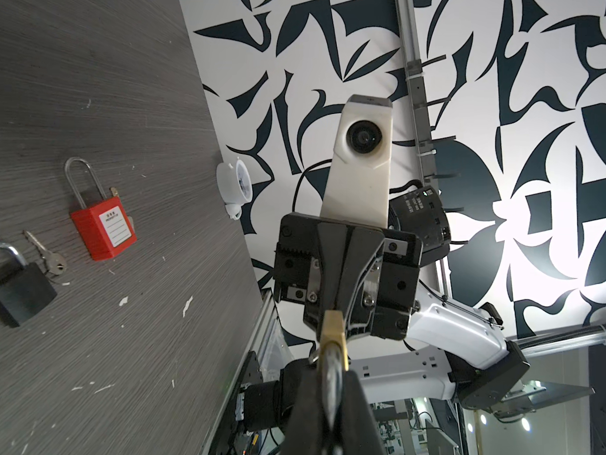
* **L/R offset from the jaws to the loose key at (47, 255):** left 21.6 cm
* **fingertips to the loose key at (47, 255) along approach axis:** 13.7 cm
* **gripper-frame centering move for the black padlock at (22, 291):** left 20.4 cm / down 4.3 cm
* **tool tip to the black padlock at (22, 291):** 23.1 cm
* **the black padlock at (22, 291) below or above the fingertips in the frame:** above
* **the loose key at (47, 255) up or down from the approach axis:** down
